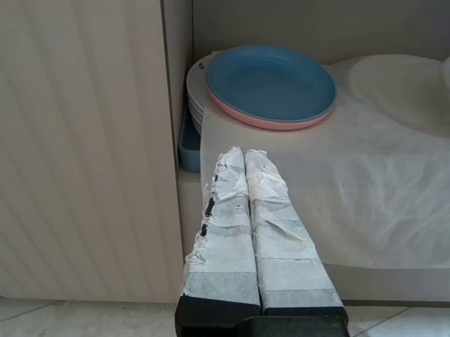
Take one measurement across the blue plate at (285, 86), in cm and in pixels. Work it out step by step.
Real size ≈ 18.9 cm
Opposite edges: (208, 67), (334, 99)
Apparent size = √((334 − 208)² + (99 − 67)²) = 130 px
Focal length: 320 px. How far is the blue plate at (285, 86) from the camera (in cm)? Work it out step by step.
Depth = focal length × real size / apparent size = 320 × 18.9 / 130 = 46.5 cm
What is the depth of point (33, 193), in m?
0.42
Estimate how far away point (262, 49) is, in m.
0.52
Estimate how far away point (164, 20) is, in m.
0.27
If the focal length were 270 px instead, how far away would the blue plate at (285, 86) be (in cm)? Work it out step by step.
Depth = focal length × real size / apparent size = 270 × 18.9 / 130 = 39.3 cm
